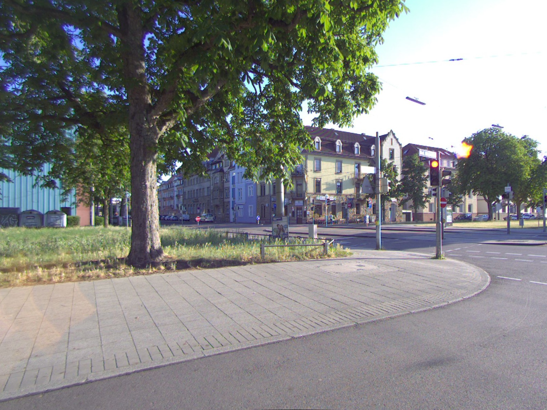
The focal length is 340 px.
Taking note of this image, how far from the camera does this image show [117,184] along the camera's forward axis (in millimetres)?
13170

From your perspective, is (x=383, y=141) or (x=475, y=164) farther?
(x=383, y=141)

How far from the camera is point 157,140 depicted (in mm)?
9136

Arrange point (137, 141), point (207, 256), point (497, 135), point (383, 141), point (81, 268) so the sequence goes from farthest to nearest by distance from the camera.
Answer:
point (383, 141)
point (497, 135)
point (207, 256)
point (137, 141)
point (81, 268)

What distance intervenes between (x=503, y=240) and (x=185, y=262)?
14.3m

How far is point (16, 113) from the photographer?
9.92 m

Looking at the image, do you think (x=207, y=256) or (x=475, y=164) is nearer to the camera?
(x=207, y=256)

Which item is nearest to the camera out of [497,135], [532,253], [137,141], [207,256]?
[137,141]

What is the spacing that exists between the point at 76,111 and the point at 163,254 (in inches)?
207

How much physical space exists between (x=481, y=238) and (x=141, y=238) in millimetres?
15251

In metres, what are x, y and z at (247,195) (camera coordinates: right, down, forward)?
(-5.21, -1.74, 69.36)

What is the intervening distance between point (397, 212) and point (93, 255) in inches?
2515

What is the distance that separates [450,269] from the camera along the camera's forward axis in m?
7.94

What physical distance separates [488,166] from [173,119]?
65.8 m

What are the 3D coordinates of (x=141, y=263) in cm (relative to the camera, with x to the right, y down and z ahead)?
(-290, 123, 766)

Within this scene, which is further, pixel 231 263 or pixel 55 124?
pixel 55 124

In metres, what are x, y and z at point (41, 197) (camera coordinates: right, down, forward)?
(-26.08, -0.75, 40.06)

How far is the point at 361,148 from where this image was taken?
62.5 meters

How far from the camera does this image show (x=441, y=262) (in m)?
9.02

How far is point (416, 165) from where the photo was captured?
4769 centimetres

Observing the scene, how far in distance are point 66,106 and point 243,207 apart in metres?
60.4

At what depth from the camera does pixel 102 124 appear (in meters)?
8.67

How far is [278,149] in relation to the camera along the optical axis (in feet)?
33.8
